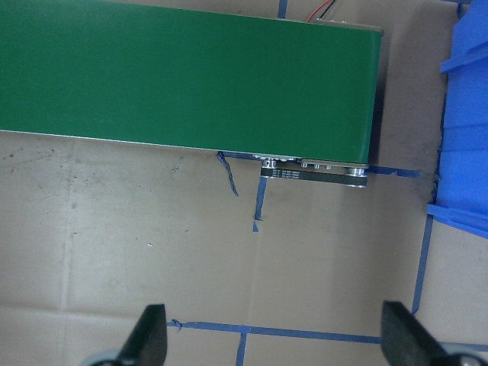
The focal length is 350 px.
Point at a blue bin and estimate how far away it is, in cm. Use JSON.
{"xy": [460, 207], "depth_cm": 42.8}
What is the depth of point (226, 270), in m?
0.483
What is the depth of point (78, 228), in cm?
47.1
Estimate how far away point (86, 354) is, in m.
0.484
